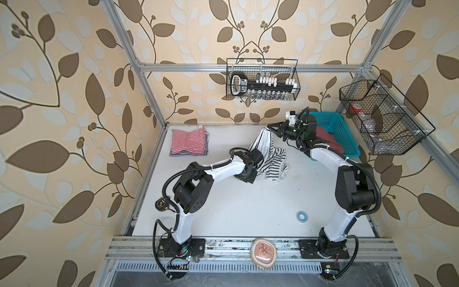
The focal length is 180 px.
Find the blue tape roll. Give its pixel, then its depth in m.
(301, 216), 0.845 m
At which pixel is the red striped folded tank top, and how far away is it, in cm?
(194, 142), 109.8 cm
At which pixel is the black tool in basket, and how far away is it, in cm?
(239, 84), 85.0 cm
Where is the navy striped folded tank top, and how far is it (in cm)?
(207, 134), 116.0 cm
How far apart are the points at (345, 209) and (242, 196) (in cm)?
50.0
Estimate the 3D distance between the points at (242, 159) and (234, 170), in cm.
6.0
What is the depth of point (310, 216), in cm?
84.4
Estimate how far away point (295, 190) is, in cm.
93.1
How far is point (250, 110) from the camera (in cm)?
118.1
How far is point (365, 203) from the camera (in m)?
0.502
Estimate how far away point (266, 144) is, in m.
0.922
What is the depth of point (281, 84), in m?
0.843
